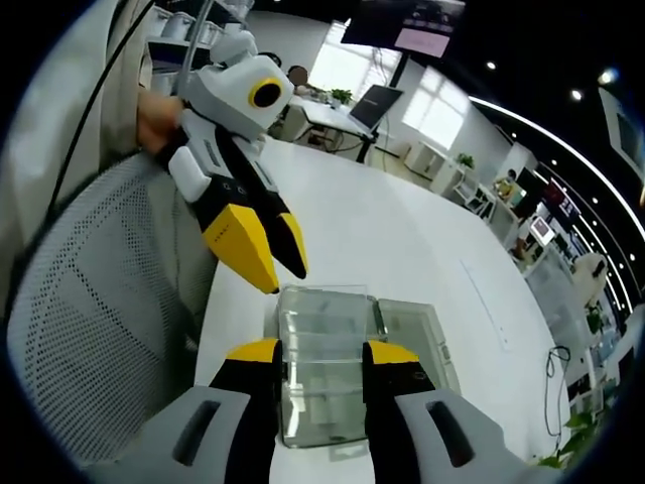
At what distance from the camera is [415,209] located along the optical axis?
639 millimetres

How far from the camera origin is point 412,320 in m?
0.269

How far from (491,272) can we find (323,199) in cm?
60.0

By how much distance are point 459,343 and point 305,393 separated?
28.2cm

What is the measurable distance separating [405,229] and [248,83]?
1.588 ft

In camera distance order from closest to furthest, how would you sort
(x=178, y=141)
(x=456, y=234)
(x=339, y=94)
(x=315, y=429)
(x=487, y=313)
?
1. (x=178, y=141)
2. (x=315, y=429)
3. (x=487, y=313)
4. (x=456, y=234)
5. (x=339, y=94)

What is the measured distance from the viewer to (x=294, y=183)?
1.593ft

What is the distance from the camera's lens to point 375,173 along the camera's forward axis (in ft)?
2.458

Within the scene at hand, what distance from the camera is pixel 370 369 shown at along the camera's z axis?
8.1cm

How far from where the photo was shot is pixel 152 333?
15.3 centimetres

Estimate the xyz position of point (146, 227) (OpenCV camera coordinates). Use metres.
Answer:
(-0.190, -0.021, 0.171)

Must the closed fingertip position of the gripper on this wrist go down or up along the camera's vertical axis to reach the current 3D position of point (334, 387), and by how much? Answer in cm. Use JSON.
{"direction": "down", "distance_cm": 9.2}

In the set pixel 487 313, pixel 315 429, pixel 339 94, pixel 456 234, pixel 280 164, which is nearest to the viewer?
pixel 315 429

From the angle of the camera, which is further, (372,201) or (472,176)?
(472,176)

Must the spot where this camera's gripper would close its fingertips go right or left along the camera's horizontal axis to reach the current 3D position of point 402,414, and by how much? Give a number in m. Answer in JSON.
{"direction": "right", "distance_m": 0.020}

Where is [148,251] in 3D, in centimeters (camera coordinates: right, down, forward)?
(-19.2, 0.5, 17.6)

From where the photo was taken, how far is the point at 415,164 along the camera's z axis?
4.165 m

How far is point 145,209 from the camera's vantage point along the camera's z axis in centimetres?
16.4

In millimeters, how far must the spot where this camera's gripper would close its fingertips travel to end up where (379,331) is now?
126

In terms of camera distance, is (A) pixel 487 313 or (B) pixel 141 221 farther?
(A) pixel 487 313

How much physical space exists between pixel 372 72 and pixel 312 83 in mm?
1307

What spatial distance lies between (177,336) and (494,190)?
4.744 metres

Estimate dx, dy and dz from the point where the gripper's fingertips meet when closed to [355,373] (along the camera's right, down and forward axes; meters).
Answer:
(0.033, 0.086, 0.089)

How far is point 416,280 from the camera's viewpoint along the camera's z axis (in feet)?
1.241

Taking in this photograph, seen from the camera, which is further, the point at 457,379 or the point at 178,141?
the point at 457,379

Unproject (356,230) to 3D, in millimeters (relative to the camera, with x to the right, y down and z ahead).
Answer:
(66, -33, 428)

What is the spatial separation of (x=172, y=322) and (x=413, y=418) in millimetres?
268
